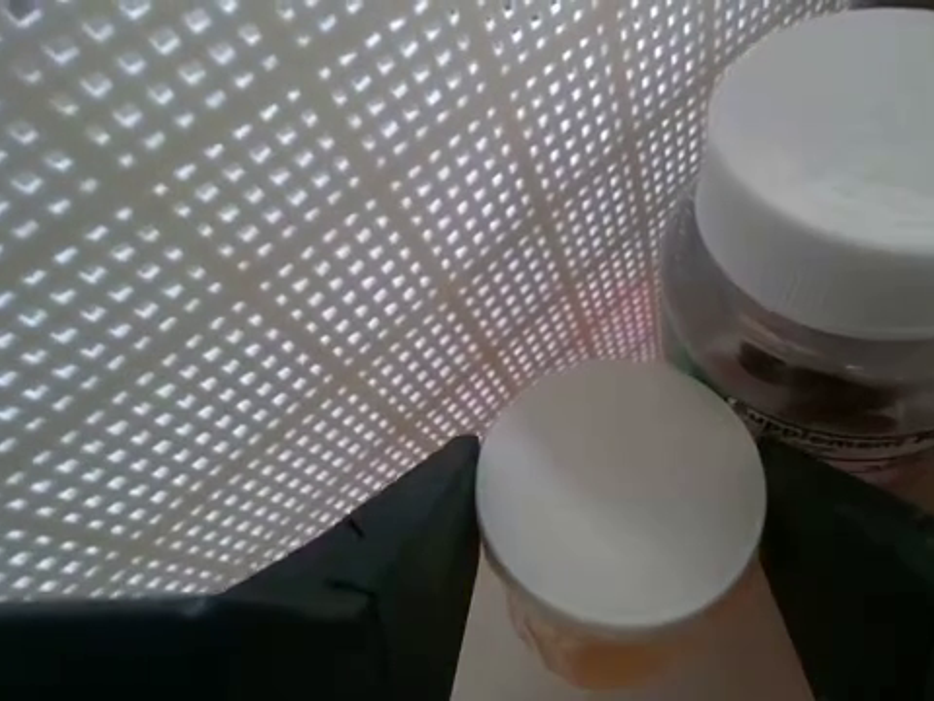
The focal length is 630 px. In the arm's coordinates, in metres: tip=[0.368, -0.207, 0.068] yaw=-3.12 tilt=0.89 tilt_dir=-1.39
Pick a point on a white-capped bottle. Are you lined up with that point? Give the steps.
White-capped bottle: at (619, 524)
Where the gripper would land if it went straight down: (623, 459)
Gap right in the image ≈ 0.000 m
Gap up in the image ≈ -0.015 m
Image right, in the arm's axes = (cos(yaw), sin(yaw)) = (cos(-3.12), sin(-3.12)) = (-1.000, -0.022)
Image up, in the arm's axes = (-sin(yaw), cos(yaw)) = (0.022, -1.000)
Move = gap right · image right + gap up · image up = 0.000 · (-1.000, -0.022) + (-0.015) · (0.022, -1.000) = (0.000, 0.015) m
Target = tip + move = (0.368, -0.207) + (0.000, 0.015) = (0.368, -0.192) m
Length of the move = √(0.000² + 0.015²) = 0.015 m
Lined up (within 0.02 m)? 0.015 < 0.02, so yes
